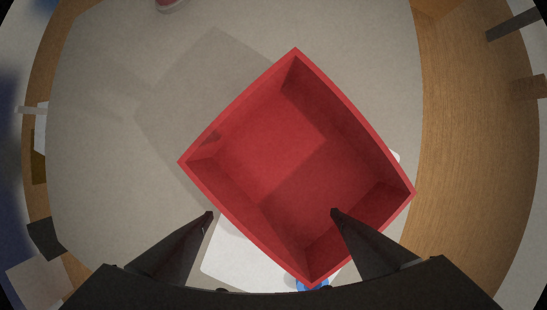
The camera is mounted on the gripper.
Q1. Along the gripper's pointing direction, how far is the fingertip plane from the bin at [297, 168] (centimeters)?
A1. 12.5

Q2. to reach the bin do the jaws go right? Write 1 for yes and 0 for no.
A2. 1

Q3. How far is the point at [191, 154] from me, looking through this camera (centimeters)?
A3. 18.7

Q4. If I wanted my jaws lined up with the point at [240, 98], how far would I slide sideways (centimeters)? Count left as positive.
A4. 3.0

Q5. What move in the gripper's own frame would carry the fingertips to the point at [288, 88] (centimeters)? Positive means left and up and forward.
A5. [-2.5, 12.5, 13.8]

